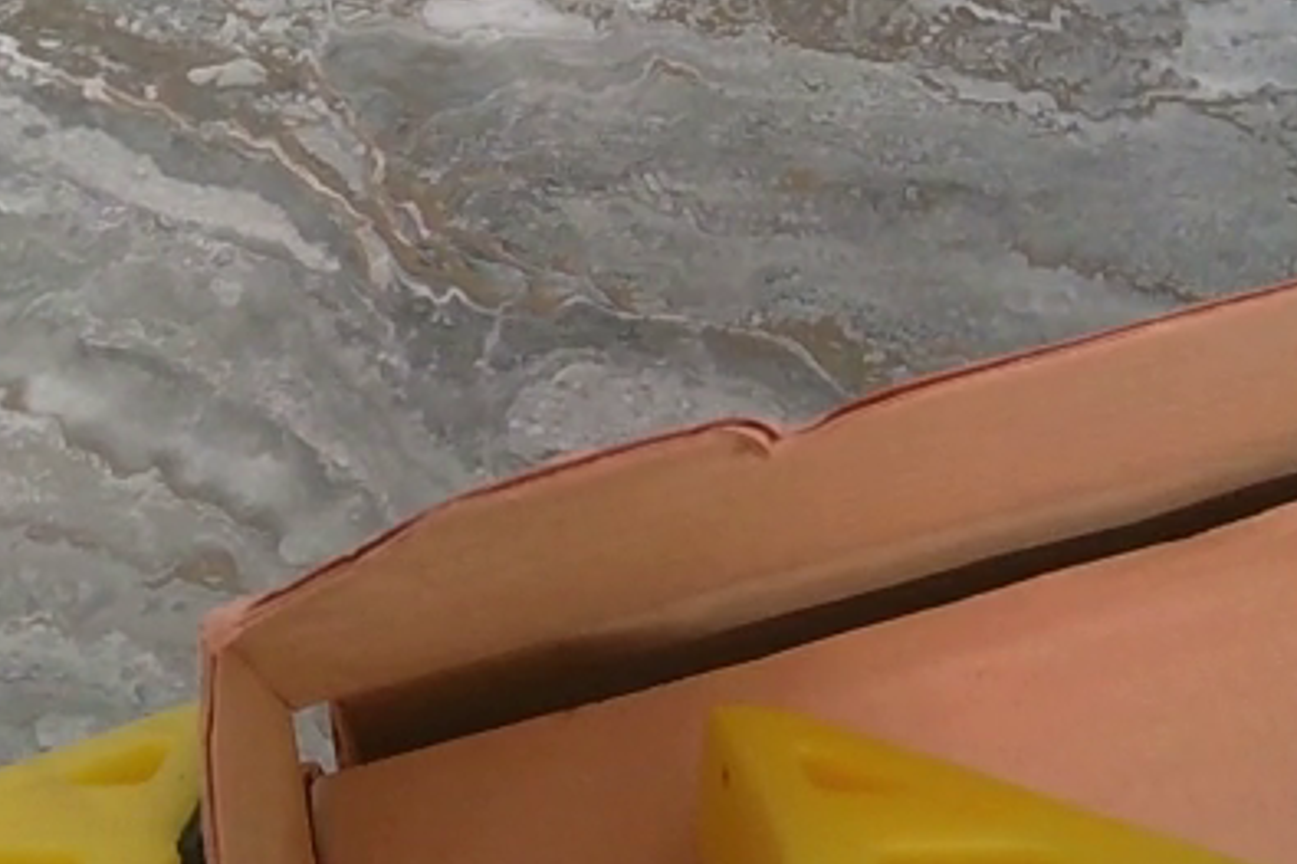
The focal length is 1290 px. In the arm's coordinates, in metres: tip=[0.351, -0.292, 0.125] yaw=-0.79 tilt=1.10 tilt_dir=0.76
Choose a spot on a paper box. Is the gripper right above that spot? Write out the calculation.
Paper box: at (875, 487)
Going straight down, the gripper lands at: (480, 779)
Gap right in the picture: about 0.025 m
Gap up in the picture: about 0.013 m
Picture right, in the arm's axes = (cos(yaw), sin(yaw)) = (cos(-0.79), sin(-0.79)) = (0.704, -0.710)
Picture up, in the arm's axes = (-sin(yaw), cos(yaw)) = (0.710, 0.704)
Move = gap right * picture right + gap up * picture up = 0.025 * (0.704, -0.710) + 0.013 * (0.710, 0.704) = (0.027, -0.009) m
Target = tip + move = (0.351, -0.292) + (0.027, -0.009) = (0.378, -0.301) m
Length of the move = sqrt(0.027^2 + (-0.009)^2) = 0.028 m
Lined up (within 0.02 m)? 0.028 >= 0.02, so no
